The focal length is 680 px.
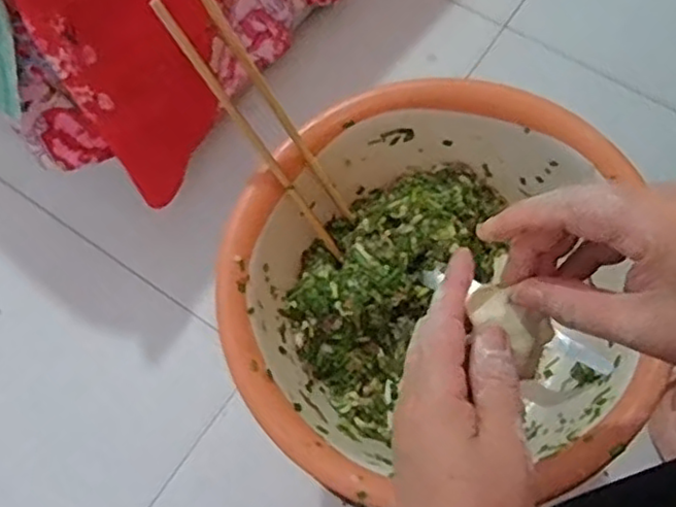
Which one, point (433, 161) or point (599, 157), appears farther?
point (433, 161)

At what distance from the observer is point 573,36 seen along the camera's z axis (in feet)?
3.188

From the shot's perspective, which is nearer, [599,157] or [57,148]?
[599,157]

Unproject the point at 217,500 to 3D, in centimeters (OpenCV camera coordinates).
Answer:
(-13.8, 28.6, 79.7)

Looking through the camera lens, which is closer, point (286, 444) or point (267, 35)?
point (286, 444)

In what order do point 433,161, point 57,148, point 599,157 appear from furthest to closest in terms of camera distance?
point 57,148 > point 433,161 > point 599,157

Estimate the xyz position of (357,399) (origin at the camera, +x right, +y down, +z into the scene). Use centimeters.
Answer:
(1.5, 10.8, 50.5)

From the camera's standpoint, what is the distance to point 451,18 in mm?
994

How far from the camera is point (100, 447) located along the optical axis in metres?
0.841

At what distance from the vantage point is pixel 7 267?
0.926 meters

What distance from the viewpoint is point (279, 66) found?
1057 millimetres

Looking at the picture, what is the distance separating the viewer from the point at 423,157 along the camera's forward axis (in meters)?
0.534

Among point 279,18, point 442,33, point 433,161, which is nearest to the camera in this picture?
point 433,161

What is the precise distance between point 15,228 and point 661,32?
0.952 metres

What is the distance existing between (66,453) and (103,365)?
111mm

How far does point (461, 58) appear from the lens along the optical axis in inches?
39.54

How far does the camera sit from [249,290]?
18.23 inches

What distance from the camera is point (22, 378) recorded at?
87.5 centimetres

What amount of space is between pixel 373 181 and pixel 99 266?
0.506m

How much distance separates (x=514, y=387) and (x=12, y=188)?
0.882 m

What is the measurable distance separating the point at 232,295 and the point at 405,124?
0.592ft

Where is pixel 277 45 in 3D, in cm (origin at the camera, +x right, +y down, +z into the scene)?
(-7.9, -27.6, 91.3)

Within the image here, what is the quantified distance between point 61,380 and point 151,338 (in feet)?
0.398
